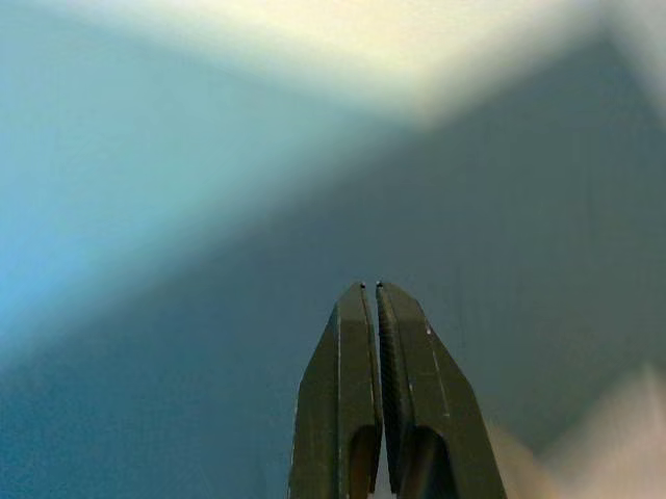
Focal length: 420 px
Input: I need to know: is the spot at pixel (323, 460) over 50 mm from the camera? Answer yes or no.
Output: Yes
Input: I need to know: is the spot at pixel (383, 305) over 47 mm from the camera? Answer yes or no.
Output: Yes
Input: I need to know: is the spot at pixel (365, 352) over 50 mm from the camera? Answer yes or no.
Output: Yes
Input: I need to know: is the spot at pixel (403, 452) over 100 mm from the camera? Answer yes or no.
Output: No
Input: I need to know: is the spot at pixel (478, 467) over 30 mm from the camera? Answer yes or no.
Output: Yes
Input: I need to know: is the spot at pixel (329, 428) over 100 mm from the camera? Answer yes or no.
Output: No
Input: In this picture, how far from the camera is the spot at pixel (310, 398)? Tell me briefly.
Output: It's roughly 71 mm from the lens.
